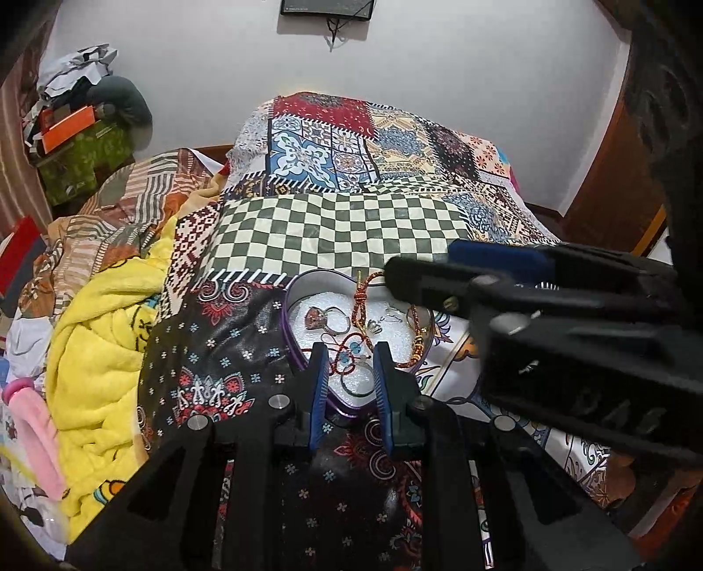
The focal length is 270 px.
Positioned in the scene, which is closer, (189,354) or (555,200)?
(189,354)

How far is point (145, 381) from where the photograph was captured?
6.81 inches

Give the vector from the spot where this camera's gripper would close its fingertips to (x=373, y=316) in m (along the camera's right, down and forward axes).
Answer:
(0.015, -0.012, 0.054)

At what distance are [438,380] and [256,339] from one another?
0.430 feet

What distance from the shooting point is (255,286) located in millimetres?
195

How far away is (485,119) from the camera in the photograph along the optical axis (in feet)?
4.10

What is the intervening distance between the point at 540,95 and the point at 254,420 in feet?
6.51

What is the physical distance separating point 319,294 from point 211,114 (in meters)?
1.41

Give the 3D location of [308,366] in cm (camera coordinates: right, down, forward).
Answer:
(-1.7, 3.3, 10.2)

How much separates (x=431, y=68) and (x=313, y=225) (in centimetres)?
137.0

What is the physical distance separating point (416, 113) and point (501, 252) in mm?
1445

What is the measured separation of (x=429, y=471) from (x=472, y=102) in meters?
1.67

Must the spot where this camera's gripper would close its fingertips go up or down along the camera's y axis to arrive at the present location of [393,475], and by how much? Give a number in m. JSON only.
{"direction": "down", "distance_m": 0.073}

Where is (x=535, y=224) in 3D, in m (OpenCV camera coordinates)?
(0.452, -0.145, 0.545)

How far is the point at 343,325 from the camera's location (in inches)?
6.90

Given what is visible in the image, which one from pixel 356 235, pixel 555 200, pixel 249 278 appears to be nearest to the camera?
pixel 249 278

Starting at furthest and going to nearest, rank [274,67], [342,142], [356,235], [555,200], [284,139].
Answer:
[555,200] > [274,67] > [342,142] > [284,139] > [356,235]

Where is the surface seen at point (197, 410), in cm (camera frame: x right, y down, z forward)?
(-10.2, 8.3, 14.1)

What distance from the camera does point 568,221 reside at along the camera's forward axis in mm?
1667

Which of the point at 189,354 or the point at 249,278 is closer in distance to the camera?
the point at 189,354

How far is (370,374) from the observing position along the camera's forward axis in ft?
0.50

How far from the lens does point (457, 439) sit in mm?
60

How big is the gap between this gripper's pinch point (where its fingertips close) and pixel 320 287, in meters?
0.07

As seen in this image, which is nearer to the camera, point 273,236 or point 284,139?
point 273,236

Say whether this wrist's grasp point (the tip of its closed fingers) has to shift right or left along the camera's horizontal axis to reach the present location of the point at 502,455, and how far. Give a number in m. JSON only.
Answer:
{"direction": "right", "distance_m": 0.040}

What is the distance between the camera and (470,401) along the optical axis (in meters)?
0.16

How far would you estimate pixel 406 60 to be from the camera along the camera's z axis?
97.8 centimetres
